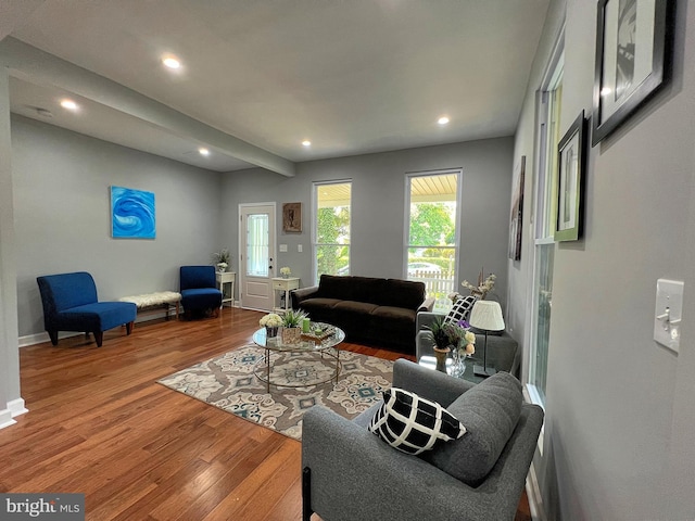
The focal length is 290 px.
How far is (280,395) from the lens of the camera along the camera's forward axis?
2502mm

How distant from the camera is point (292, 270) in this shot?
17.9 feet

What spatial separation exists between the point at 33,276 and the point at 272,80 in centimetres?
384

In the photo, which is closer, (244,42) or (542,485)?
(542,485)

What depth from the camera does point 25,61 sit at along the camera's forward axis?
2125 millimetres

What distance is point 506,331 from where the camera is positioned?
10.3ft

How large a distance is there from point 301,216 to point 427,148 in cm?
245

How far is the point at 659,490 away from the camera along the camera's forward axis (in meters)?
0.50

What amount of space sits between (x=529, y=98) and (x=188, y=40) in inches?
107

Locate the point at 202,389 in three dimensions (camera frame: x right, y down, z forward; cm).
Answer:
(-131, 117, 259)

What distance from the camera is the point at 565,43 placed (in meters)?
1.35

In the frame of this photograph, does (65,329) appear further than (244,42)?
Yes

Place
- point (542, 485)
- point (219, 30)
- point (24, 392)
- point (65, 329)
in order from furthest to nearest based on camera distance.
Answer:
point (65, 329) > point (24, 392) > point (219, 30) > point (542, 485)

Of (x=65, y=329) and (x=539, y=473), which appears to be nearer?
(x=539, y=473)

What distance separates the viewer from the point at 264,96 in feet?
9.40

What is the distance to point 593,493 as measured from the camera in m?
0.80

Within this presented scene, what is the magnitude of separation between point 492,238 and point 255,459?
3712 mm

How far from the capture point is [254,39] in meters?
2.06

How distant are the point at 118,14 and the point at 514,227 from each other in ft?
11.7

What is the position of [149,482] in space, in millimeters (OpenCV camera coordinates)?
(-1106, 1239, 1592)

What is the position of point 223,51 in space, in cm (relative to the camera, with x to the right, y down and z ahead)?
(-96, -161, 220)

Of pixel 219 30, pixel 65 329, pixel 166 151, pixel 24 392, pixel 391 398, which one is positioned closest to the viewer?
pixel 391 398

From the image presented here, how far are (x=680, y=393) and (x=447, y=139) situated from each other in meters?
4.14
